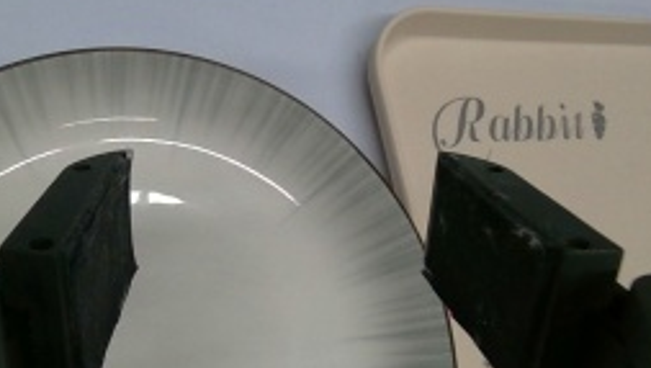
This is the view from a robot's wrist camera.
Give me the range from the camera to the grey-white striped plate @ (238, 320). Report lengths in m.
Looks like 0.182 meters.
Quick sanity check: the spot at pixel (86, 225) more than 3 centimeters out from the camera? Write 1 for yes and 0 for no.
1
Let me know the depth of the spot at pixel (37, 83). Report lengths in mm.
154 millimeters or so.
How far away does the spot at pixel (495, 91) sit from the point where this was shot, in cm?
Around 26.1 centimeters.
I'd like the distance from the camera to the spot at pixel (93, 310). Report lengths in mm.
Estimated at 76 millimeters.
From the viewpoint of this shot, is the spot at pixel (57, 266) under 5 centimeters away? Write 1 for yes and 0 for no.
0
